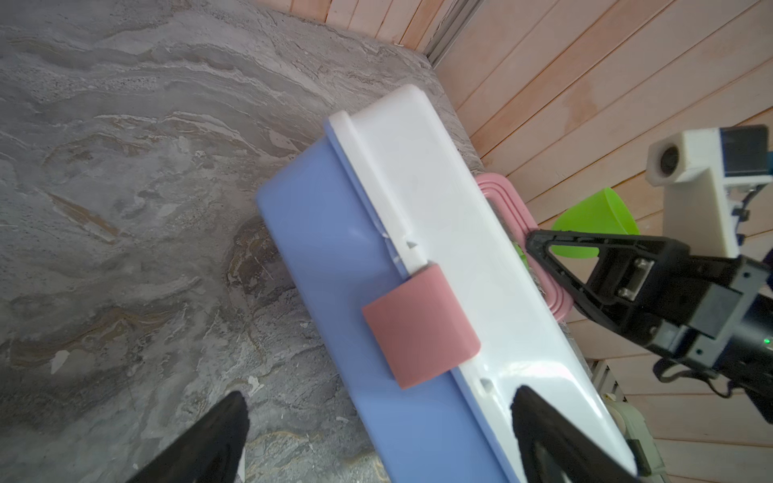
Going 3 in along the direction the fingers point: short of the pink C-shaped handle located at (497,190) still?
yep
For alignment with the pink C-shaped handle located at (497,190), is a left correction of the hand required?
nope
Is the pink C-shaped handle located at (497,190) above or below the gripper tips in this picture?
above
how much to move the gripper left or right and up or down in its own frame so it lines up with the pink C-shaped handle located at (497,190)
3.9 in to the right / 1.1 in up
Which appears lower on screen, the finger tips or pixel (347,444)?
pixel (347,444)
